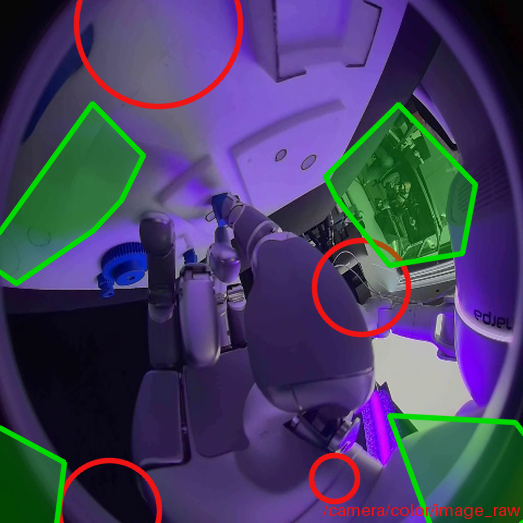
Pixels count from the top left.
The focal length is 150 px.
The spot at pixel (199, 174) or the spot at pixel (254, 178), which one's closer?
The spot at pixel (199, 174) sits closer.
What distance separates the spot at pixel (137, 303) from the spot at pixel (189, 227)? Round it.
26 cm
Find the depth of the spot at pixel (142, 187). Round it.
Looks like 8 cm.
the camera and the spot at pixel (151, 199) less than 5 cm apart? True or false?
false
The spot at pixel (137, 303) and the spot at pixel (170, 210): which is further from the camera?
My answer is the spot at pixel (137, 303).
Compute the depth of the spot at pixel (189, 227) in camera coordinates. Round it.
Estimated at 15 cm.
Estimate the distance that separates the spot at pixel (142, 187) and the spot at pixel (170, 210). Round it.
That's roughly 3 cm.
